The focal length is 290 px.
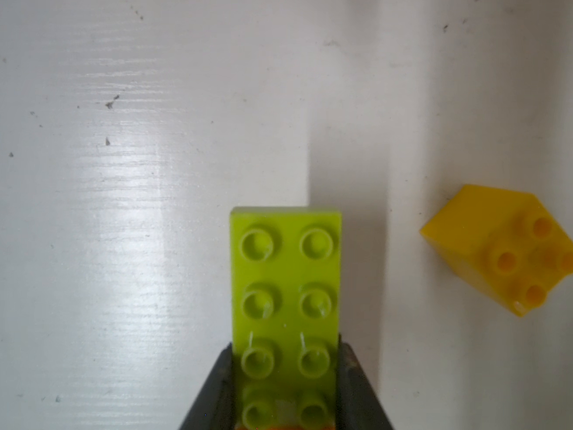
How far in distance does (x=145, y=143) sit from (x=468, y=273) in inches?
5.88

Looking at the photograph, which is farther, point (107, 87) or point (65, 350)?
point (65, 350)

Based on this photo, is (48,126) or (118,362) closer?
(48,126)

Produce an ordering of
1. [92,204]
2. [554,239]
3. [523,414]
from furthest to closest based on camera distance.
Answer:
[523,414], [92,204], [554,239]

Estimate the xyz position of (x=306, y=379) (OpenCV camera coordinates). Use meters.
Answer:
(0.006, 0.043, 0.085)

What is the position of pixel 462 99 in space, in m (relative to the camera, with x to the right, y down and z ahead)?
(0.083, -0.051, 0.139)

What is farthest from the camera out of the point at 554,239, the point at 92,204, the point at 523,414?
the point at 523,414

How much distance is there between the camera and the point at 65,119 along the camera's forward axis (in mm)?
125

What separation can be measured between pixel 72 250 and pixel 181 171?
63 mm

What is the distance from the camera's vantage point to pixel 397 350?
0.530 ft

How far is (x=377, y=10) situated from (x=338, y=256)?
0.109 m

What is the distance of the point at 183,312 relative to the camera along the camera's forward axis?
147mm

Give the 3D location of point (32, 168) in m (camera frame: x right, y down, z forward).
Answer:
(-0.114, -0.020, 0.127)

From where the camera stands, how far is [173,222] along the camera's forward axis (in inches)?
5.43

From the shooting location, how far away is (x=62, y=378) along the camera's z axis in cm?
14.7

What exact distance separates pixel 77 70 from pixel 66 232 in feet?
0.224

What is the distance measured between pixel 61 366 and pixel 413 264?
0.183 m

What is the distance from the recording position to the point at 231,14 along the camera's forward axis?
123mm

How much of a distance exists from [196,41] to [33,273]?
126 mm

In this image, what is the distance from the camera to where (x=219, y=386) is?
0.079 m

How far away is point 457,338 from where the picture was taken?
163mm

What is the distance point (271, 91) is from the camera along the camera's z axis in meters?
0.131

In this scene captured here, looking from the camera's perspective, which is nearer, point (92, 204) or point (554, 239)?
point (554, 239)
